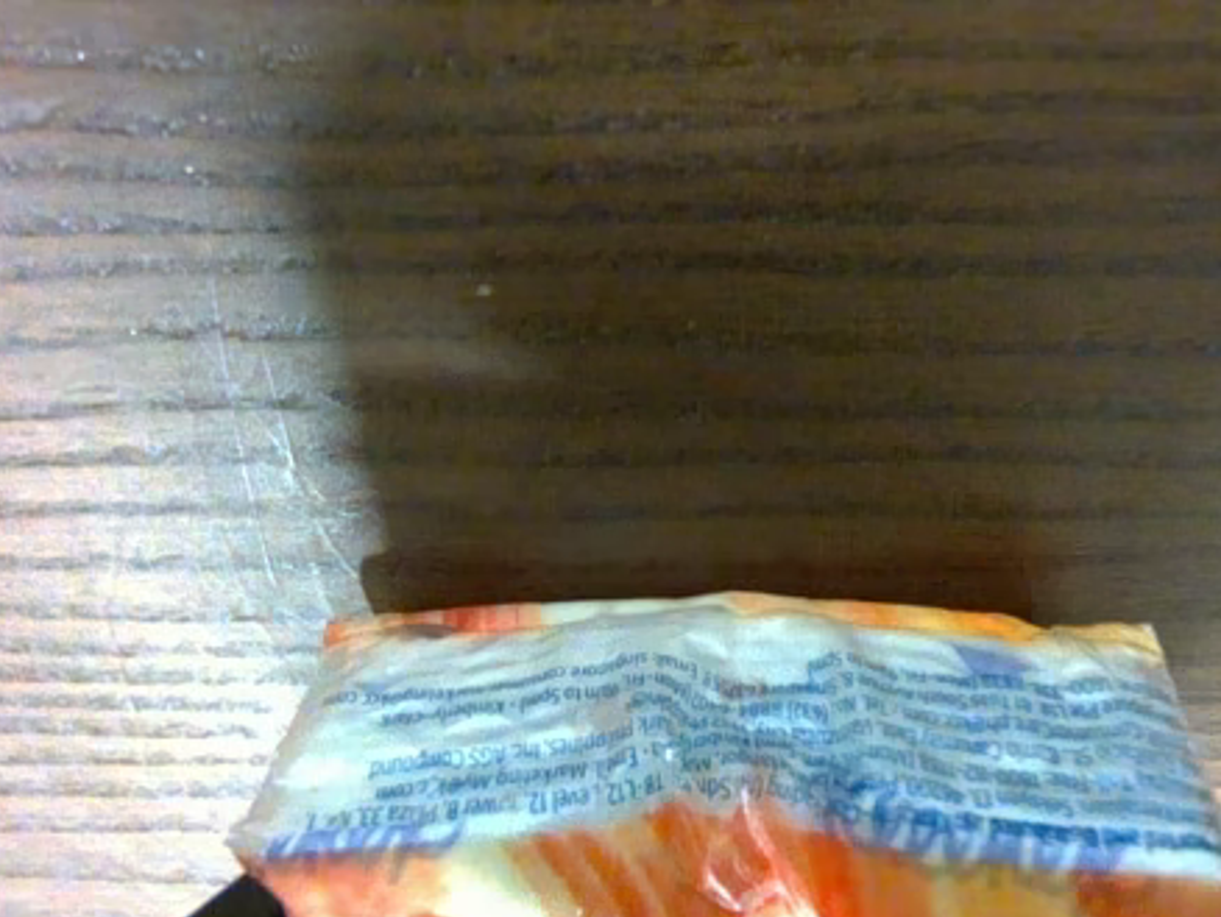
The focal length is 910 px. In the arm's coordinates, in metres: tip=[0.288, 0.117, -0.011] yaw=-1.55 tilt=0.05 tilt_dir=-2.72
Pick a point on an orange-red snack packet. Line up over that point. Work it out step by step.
Orange-red snack packet: at (740, 795)
Spot straight below the gripper: (708, 801)
Gap right in the picture ≈ 0.002 m
Gap up in the picture ≈ 0.028 m
Picture right, in the arm's axes = (cos(yaw), sin(yaw)) = (cos(-1.55), sin(-1.55)) = (0.021, -1.000)
Picture up, in the arm's axes = (-sin(yaw), cos(yaw)) = (1.000, 0.021)
Move = gap right × picture right + gap up × picture up = 0.002 × (0.021, -1.000) + 0.028 × (1.000, 0.021) = (0.028, -0.001) m
Goal = tip + move = (0.288, 0.117) + (0.028, -0.001) = (0.316, 0.116) m
Length of the move = √(0.028² + (-0.001)²) = 0.028 m
Already lined up (within 0.02 m)? 0.028 ≥ 0.02, so no
